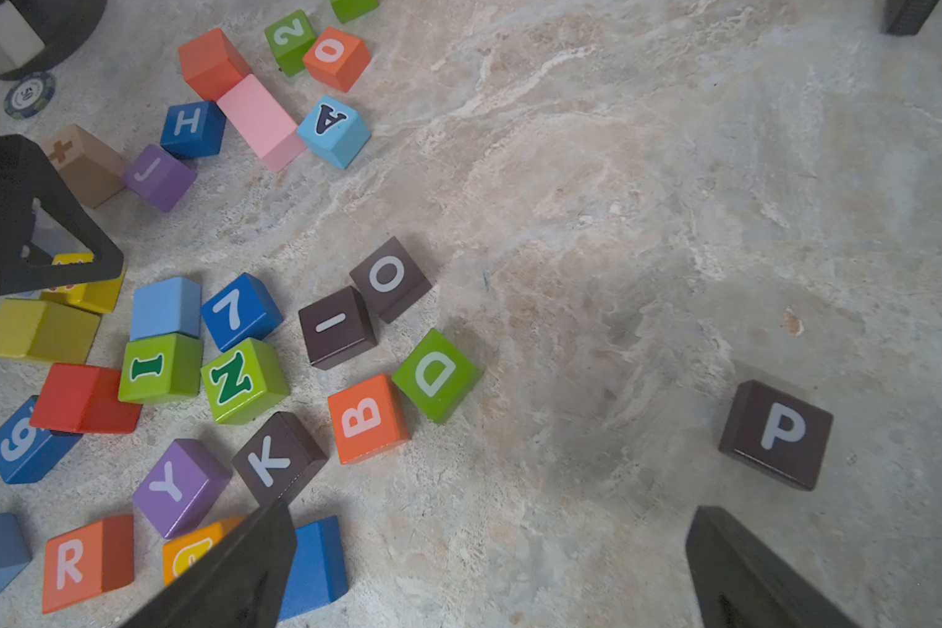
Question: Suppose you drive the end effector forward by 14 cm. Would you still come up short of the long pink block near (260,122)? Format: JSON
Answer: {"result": true}

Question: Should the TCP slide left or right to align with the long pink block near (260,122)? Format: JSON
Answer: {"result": "left"}

